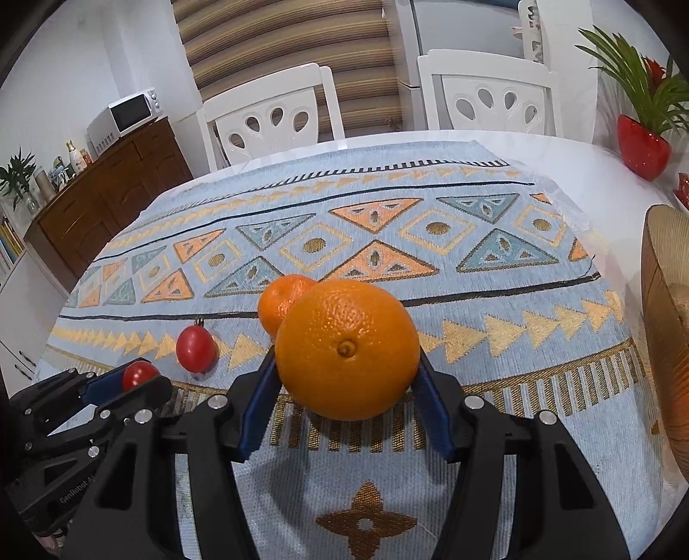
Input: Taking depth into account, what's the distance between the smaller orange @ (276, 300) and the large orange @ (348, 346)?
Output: 69 mm
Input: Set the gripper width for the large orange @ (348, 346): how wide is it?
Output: 57 mm
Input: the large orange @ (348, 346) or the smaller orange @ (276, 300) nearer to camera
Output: the large orange
